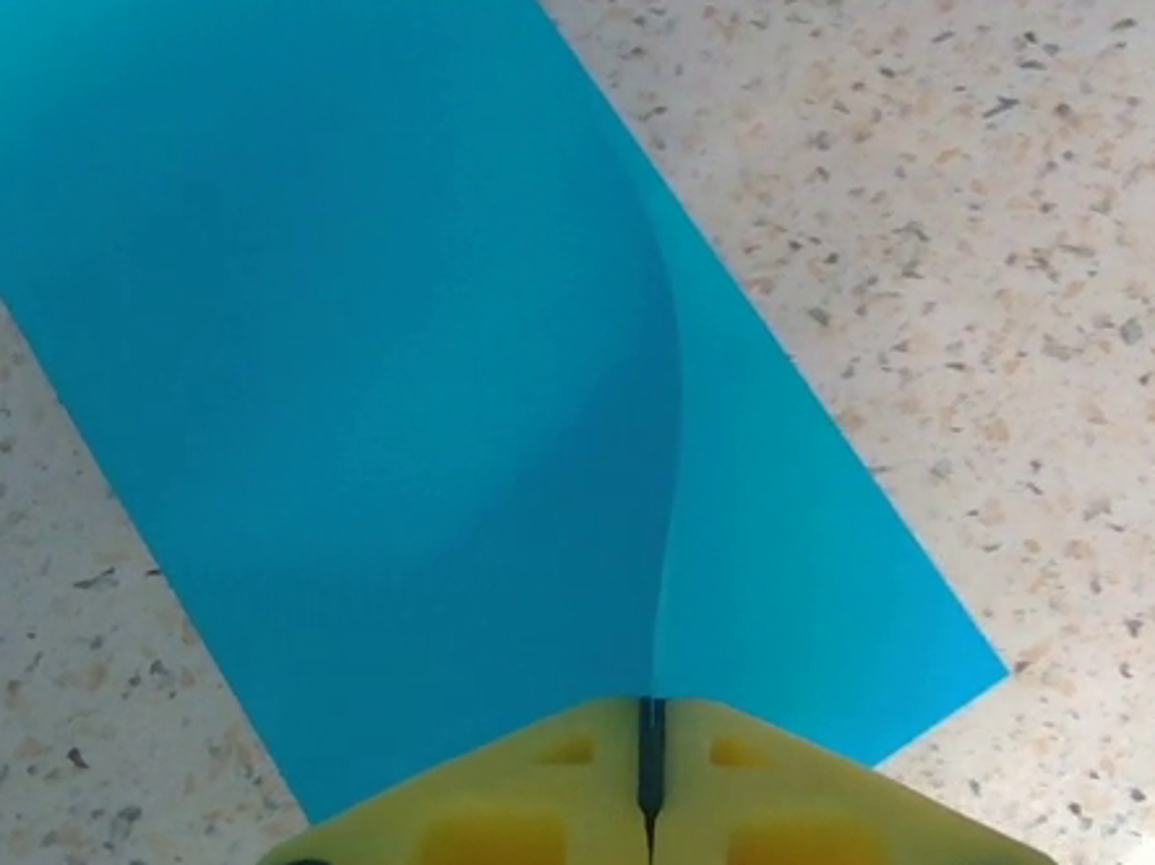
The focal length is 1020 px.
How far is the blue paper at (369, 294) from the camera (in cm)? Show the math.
True size ≈ 9.5 cm
Edges: (111, 476), (616, 121)
Size in the image = sqrt((616 - 111)^2 + (476 - 121)^2) = 617 px
Depth = focal length * true size / size in the image = 1020 * 9.5 / 617 = 15.7 cm
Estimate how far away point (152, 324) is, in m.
0.154
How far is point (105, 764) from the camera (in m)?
0.150
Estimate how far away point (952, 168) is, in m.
0.151
